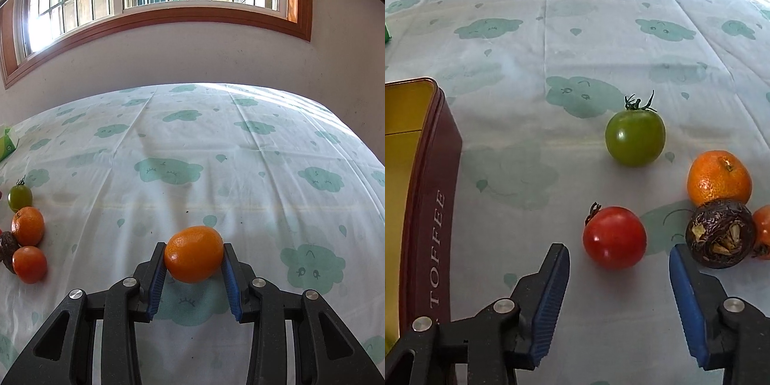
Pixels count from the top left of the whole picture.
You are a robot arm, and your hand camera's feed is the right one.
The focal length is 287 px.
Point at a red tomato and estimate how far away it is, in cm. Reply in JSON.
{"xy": [615, 237], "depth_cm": 13.1}
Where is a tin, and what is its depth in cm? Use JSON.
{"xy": [429, 160], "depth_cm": 11.6}
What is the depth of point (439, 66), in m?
0.204
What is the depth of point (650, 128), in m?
0.160
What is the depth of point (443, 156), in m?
0.136
